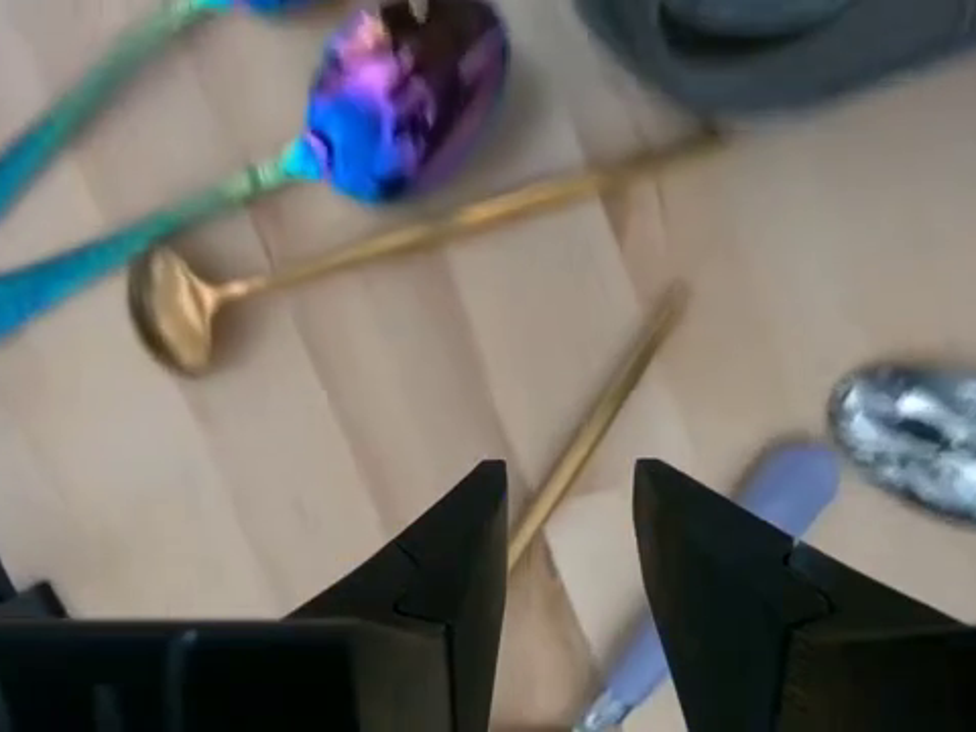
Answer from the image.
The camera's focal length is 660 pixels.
Right now, the gold handle at pixel <615, 397> is 6.3 cm from the gripper tips.
